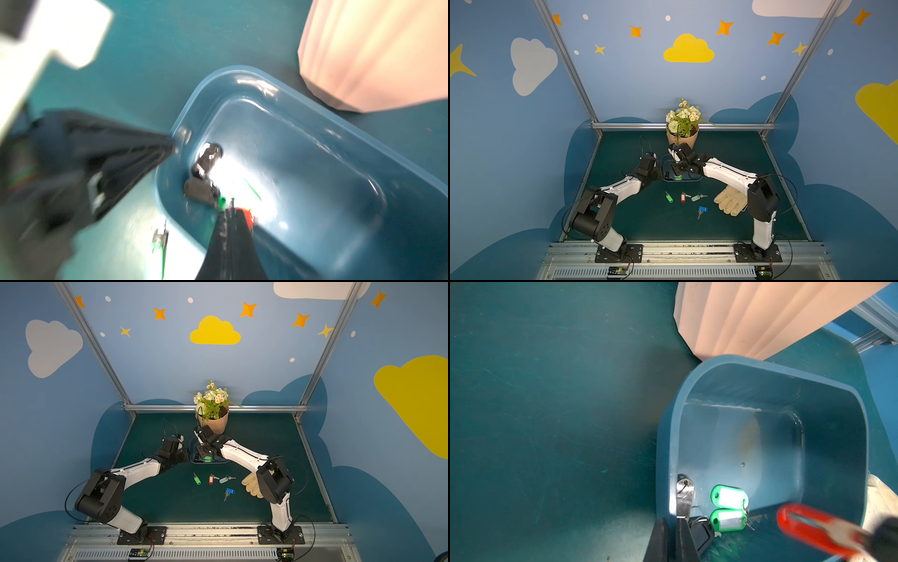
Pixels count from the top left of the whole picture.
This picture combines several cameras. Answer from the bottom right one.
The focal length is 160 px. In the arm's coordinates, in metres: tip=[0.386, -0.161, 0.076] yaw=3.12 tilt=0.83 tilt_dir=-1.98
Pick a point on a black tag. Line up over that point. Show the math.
Black tag: at (702, 531)
Spot straight below the gripper: (647, 503)
Error right in the picture ≈ 0.057 m
Error up in the picture ≈ -0.027 m
Picture right, in the arm's axes = (cos(yaw), sin(yaw)) = (cos(3.12), sin(3.12)) = (-1.000, 0.022)
Picture up, in the arm's axes = (-sin(yaw), cos(yaw)) = (-0.022, -1.000)
Move = error right × picture right + error up × picture up = 0.057 × (-1.000, 0.022) + (-0.027) × (-0.022, -1.000) = (-0.056, 0.028) m
Target = tip + move = (0.386, -0.161) + (-0.056, 0.028) = (0.330, -0.133) m
Distance to move = √((-0.056)² + 0.028²) = 0.063 m
Lined up before moving (within 0.02 m)? 0.063 ≥ 0.02, so no
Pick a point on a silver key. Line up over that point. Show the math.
Silver key: at (684, 495)
Spot straight below the gripper: (647, 503)
Error right in the picture ≈ 0.034 m
Error up in the picture ≈ 0.007 m
Picture right, in the arm's axes = (cos(yaw), sin(yaw)) = (cos(3.12), sin(3.12)) = (-1.000, 0.022)
Picture up, in the arm's axes = (-sin(yaw), cos(yaw)) = (-0.022, -1.000)
Move = error right × picture right + error up × picture up = 0.034 × (-1.000, 0.022) + 0.007 × (-0.022, -1.000) = (-0.034, -0.006) m
Target = tip + move = (0.386, -0.161) + (-0.034, -0.006) = (0.352, -0.167) m
Distance to move = √((-0.034)² + (-0.006)²) = 0.035 m
Lined up before moving (within 0.02 m)? 0.035 ≥ 0.02, so no
